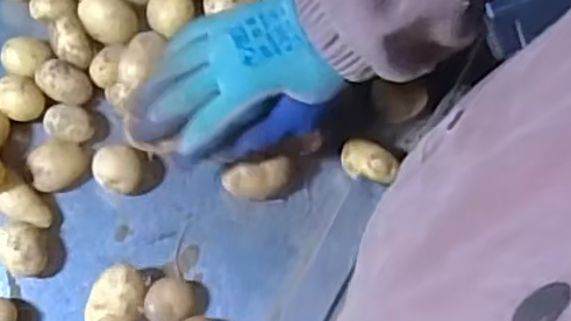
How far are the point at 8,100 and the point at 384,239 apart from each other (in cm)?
30.5

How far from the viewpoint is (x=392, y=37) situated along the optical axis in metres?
0.428

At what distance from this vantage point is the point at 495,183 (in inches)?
11.06

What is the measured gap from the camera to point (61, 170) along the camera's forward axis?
538mm

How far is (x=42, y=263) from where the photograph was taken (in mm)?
512

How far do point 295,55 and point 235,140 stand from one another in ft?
0.231

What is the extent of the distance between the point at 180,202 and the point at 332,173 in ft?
0.378

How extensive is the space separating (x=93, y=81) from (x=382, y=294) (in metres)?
0.319

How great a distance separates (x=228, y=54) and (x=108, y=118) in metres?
0.148

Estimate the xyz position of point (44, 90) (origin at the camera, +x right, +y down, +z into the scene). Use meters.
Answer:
(-0.181, -0.053, 0.549)

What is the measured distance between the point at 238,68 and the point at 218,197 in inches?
5.28

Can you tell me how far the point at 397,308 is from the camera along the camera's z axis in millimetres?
317

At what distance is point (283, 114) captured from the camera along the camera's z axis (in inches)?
19.56

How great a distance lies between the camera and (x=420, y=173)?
370mm

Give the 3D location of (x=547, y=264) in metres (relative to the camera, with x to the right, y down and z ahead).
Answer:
(0.070, 0.029, 0.223)

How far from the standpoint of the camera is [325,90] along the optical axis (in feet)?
1.602

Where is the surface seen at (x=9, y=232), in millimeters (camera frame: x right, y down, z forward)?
(-194, 51, 510)

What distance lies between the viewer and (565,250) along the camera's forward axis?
21.6cm
